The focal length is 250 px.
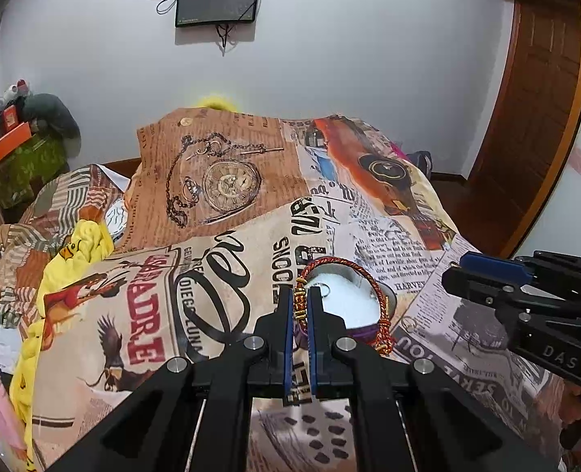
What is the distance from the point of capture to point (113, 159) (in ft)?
3.940

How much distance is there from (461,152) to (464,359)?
2.160m

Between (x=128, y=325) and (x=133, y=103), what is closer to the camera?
(x=128, y=325)

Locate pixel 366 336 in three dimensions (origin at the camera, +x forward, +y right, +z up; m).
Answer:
(0.192, 0.064, -0.085)

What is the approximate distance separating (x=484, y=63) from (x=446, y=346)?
2151 millimetres

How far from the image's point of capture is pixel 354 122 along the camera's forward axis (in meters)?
0.731

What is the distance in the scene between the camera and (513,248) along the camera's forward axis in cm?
88.7

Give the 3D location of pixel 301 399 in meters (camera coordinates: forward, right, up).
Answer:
(0.167, 0.007, -0.129)

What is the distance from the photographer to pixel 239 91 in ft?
3.803

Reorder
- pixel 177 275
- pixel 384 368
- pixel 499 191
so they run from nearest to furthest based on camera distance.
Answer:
pixel 384 368 → pixel 177 275 → pixel 499 191

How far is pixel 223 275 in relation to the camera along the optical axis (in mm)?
281

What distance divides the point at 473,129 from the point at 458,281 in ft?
7.265

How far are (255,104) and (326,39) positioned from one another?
1.793ft

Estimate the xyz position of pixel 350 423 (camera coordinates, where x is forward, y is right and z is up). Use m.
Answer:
(0.146, 0.043, -0.142)

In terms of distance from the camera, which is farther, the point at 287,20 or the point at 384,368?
the point at 287,20

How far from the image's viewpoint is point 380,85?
49.33 inches

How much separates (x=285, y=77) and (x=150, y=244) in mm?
1152

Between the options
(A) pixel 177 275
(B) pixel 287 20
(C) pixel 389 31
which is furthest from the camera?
(C) pixel 389 31

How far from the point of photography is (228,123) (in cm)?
61.6

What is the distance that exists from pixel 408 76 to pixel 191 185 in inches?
59.30

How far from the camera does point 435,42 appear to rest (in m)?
1.038

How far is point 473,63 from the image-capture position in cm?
112.7

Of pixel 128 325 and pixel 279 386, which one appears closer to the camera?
pixel 279 386
